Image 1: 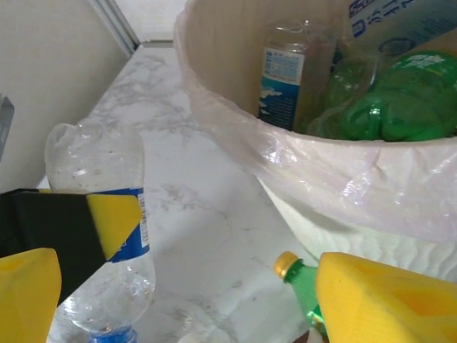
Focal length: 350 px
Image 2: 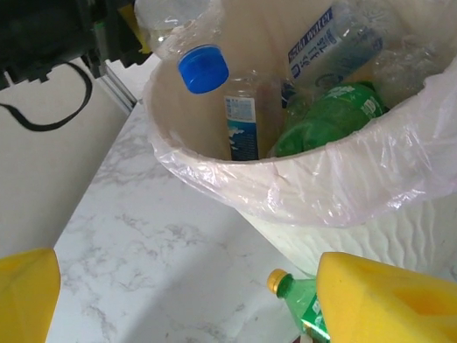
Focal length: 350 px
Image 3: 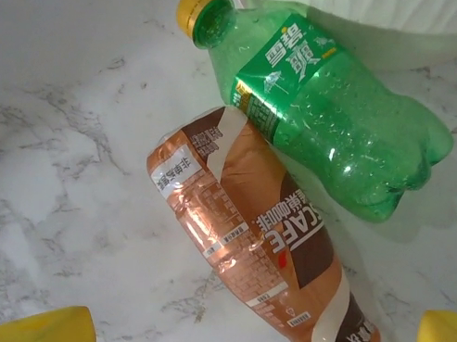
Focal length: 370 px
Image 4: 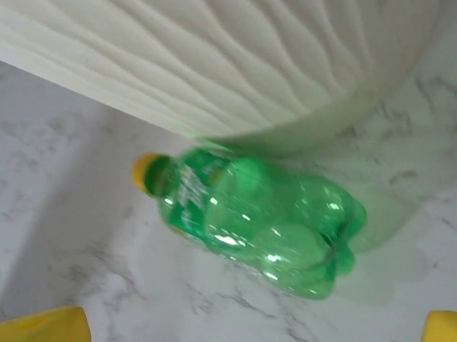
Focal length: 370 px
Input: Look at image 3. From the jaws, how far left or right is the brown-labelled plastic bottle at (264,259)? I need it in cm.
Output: 0.3 right
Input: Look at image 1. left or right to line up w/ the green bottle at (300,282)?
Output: right
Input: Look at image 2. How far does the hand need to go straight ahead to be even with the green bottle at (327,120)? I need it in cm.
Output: 19.0
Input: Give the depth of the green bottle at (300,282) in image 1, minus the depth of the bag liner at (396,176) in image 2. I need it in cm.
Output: 17.3
